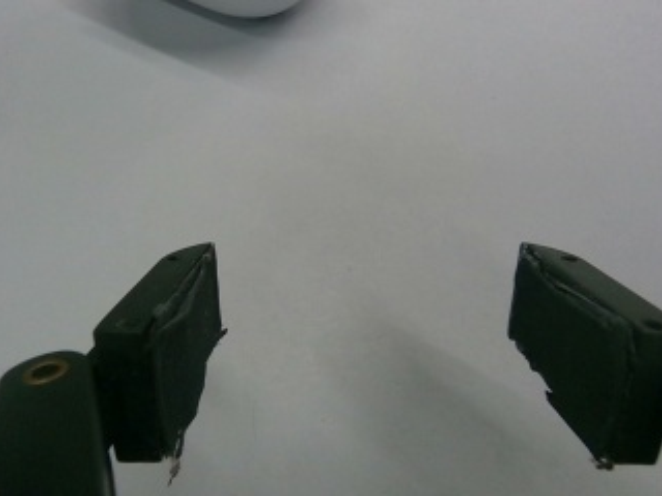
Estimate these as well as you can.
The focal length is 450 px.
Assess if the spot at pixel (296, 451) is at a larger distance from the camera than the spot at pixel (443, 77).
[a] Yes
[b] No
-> [b] No
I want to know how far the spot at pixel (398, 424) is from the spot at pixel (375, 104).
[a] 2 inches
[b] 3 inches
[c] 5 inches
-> [c] 5 inches
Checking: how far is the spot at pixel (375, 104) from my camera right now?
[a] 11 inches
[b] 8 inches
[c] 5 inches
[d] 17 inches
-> [b] 8 inches
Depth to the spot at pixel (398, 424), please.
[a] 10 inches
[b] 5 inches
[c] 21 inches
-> [b] 5 inches
